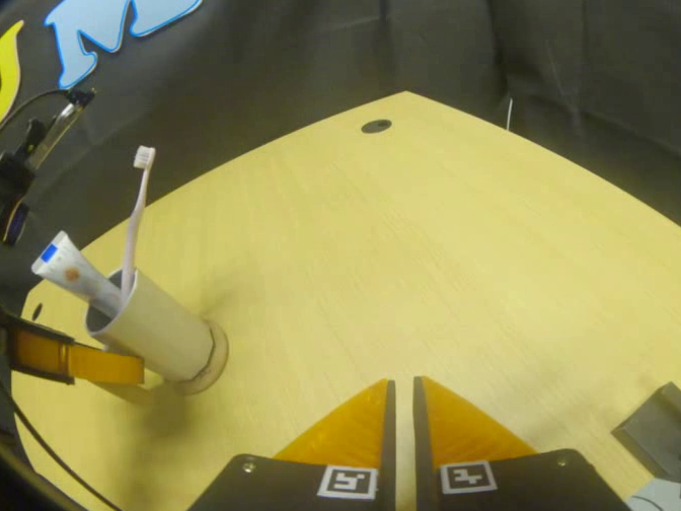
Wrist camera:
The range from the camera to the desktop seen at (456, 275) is 27.4 cm.
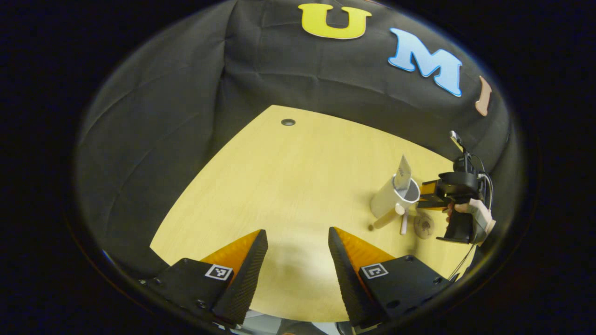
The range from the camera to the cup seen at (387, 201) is 29.3 cm.
